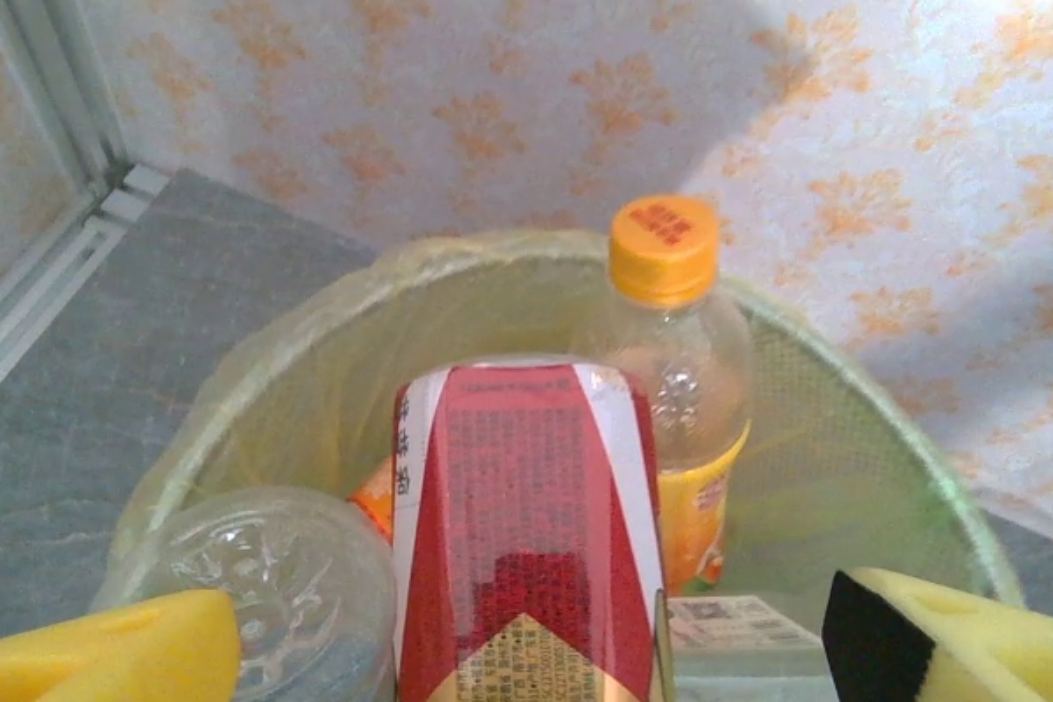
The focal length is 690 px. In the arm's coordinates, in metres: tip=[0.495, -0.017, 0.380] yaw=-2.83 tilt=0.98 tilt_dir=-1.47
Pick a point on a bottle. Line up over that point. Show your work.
Bottle: at (666, 325)
Where the gripper would land: (445, 650)
Error right in the picture ≈ 0.060 m
Error up in the picture ≈ 0.090 m
Picture right, in the arm's axes = (cos(yaw), sin(yaw)) = (cos(-2.83), sin(-2.83)) = (-0.952, -0.307)
Picture up, in the arm's axes = (-sin(yaw), cos(yaw)) = (0.307, -0.952)
Move = error right * picture right + error up * picture up = 0.060 * (-0.952, -0.307) + 0.090 * (0.307, -0.952) = (-0.029, -0.104) m
New position = tip + move = (0.495, -0.017) + (-0.029, -0.104) = (0.466, -0.121) m
Distance to move = sqrt((-0.029)^2 + (-0.104)^2) = 0.108 m
Lined up to begin with (within 0.02 m)? 0.108 >= 0.02, so no
